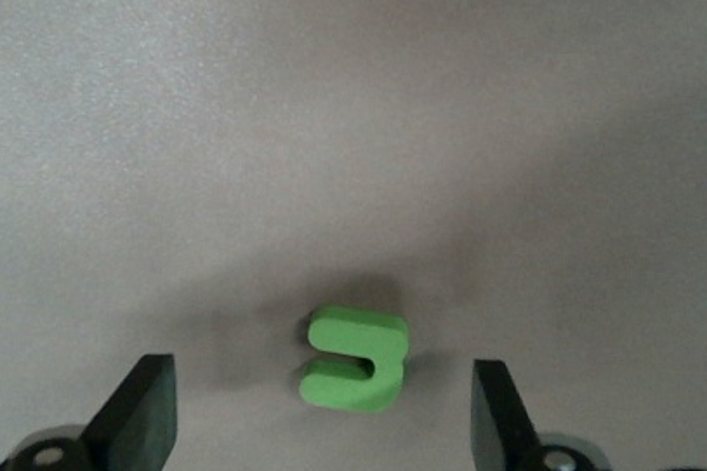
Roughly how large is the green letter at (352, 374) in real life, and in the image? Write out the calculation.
Physical size ≈ 2.6 cm
Edge pixels: (348, 411), (361, 309)
Apparent size = √((361 - 348)² + (411 - 309)²) = 103 px
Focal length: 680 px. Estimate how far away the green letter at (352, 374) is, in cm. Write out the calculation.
Distance = focal length · physical size / apparent size = 680 · 2.6 / 103 = 17.2 cm
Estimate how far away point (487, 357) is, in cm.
16.6
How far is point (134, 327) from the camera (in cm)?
16.7
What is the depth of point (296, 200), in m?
0.160
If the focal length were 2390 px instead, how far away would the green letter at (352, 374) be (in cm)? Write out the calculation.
Distance = focal length · physical size / apparent size = 2390 · 2.6 / 103 = 60.3 cm
